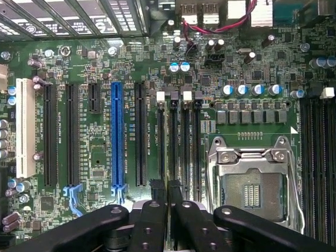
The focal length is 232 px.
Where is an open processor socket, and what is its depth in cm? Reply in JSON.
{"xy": [251, 187], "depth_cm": 20.0}
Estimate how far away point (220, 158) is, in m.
0.200
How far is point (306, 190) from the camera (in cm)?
19.7
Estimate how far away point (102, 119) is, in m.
0.209
